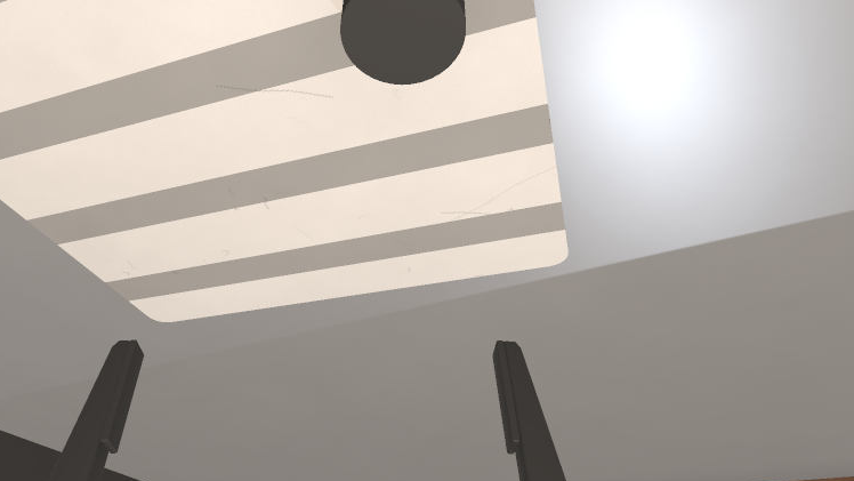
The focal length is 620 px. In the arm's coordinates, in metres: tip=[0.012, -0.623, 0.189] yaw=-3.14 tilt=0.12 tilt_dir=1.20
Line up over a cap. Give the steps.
Cap: pixel (403, 37)
Going straight down, the gripper lands at: (350, 24)
Offset right in the picture ≈ 0.016 m
Offset up in the picture ≈ 0.007 m (measured in the arm's xy plane; from this camera angle, the point appears below the landing spot)
Picture right, in the arm's axes = (cos(yaw), sin(yaw)) = (cos(-3.14), sin(-3.14)) = (-1.000, -0.002)
Picture up, in the arm's axes = (-sin(yaw), cos(yaw)) = (0.002, -1.000)
Move = offset right × picture right + offset up × picture up = 0.016 × (-1.000, -0.002) + 0.007 × (0.002, -1.000) = (-0.016, -0.007) m
New position = tip + move = (0.012, -0.623) + (-0.016, -0.007) = (-0.004, -0.630) m
Distance to move = √((-0.016)² + (-0.007)²) = 0.017 m
Lined up already (within 0.02 m)? 0.017 < 0.02, so yes
